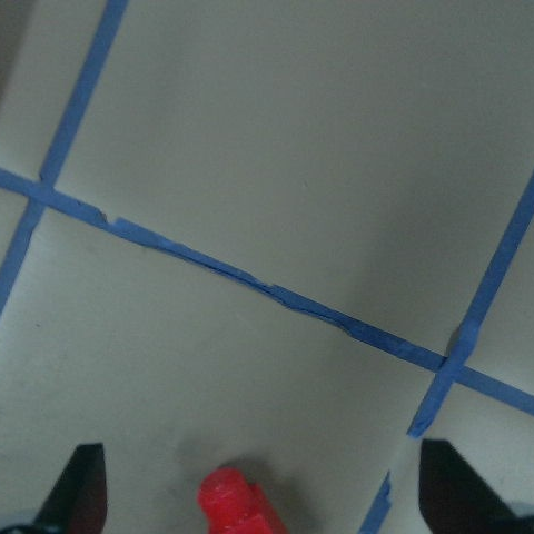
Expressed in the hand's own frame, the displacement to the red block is 1 cm left, 7 cm down and 9 cm forward.
